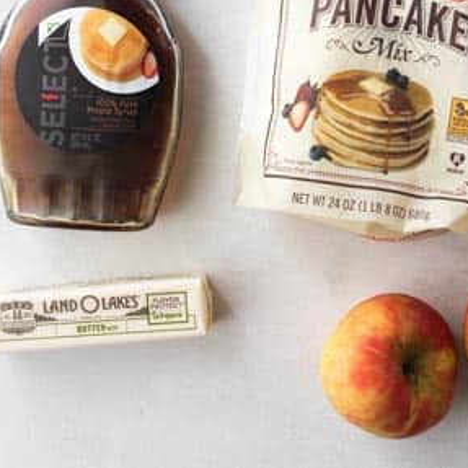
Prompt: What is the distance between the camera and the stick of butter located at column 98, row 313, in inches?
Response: Roughly 33.8 in.

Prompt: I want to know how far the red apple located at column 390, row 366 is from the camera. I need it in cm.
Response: Roughly 82.0 cm.

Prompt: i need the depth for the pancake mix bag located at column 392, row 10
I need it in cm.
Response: Roughly 84.4 cm.

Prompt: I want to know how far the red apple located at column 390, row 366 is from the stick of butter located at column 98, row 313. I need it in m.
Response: Roughly 0.160 m.

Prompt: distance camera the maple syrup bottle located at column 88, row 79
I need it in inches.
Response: Roughly 33.1 in.

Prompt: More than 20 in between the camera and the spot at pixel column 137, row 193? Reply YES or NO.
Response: YES.

